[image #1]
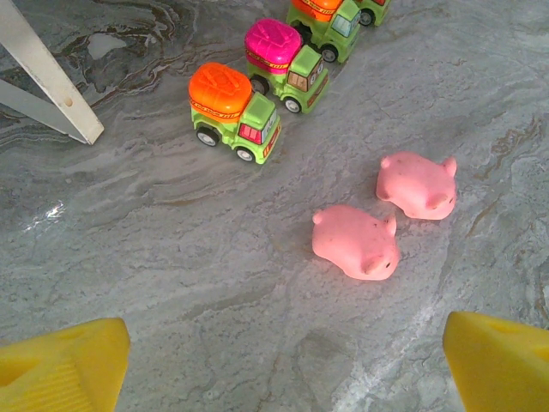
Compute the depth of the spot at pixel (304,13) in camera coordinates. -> 20.4 cm
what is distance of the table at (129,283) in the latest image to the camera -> 16.2 cm
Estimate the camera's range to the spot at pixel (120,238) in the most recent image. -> 16.8 cm
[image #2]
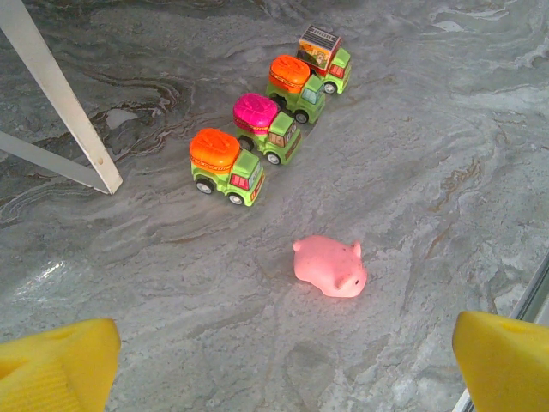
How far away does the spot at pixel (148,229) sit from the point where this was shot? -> 21.4 cm
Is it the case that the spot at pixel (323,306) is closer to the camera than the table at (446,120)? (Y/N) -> Y
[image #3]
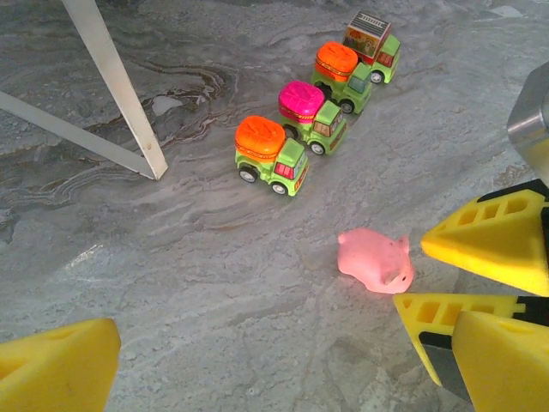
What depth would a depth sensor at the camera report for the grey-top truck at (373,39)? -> 25.7 cm
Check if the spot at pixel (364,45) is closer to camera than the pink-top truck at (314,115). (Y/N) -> N
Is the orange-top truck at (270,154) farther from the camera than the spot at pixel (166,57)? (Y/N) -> N
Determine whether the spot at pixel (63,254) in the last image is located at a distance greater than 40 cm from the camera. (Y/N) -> N
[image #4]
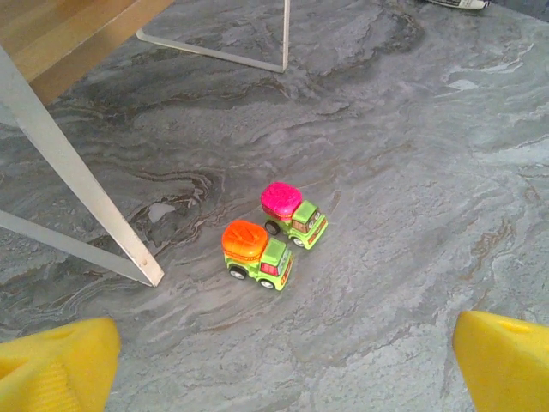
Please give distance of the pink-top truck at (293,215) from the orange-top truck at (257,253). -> 4.1 cm
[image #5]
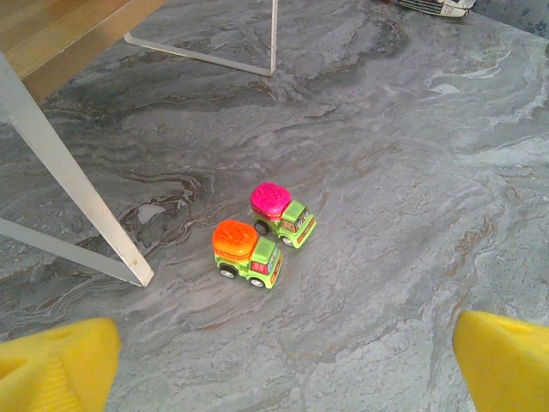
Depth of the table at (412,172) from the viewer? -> 32.0 cm
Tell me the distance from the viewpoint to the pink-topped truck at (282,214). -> 25.1 cm
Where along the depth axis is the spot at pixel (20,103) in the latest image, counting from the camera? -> 11.9 cm
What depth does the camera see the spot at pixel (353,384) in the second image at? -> 18.9 cm
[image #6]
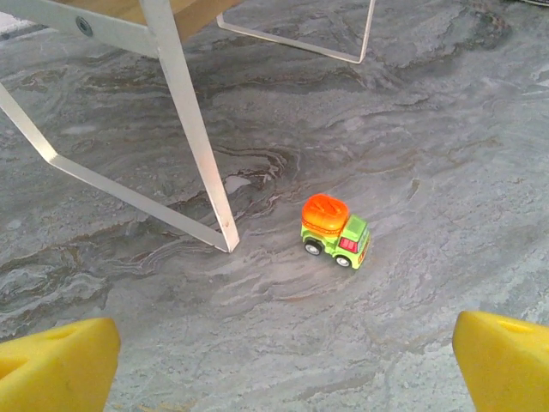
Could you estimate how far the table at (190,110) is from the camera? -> 15.0 cm
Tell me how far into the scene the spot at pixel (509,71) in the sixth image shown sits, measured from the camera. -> 37.7 cm
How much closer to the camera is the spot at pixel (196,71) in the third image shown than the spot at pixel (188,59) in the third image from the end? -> 14.0 cm
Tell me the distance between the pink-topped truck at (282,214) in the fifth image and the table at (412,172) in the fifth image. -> 14.7 cm
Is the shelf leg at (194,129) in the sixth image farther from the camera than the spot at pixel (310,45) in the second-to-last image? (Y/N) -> N
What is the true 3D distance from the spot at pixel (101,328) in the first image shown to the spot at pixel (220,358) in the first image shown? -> 8.7 cm
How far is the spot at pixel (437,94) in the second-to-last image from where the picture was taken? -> 39.5 cm
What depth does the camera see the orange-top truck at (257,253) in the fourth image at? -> 22.4 cm
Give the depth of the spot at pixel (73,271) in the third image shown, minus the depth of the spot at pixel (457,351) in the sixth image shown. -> 10.1 cm
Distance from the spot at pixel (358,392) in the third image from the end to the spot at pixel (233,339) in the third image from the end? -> 8.5 cm
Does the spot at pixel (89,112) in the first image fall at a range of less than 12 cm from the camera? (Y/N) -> N
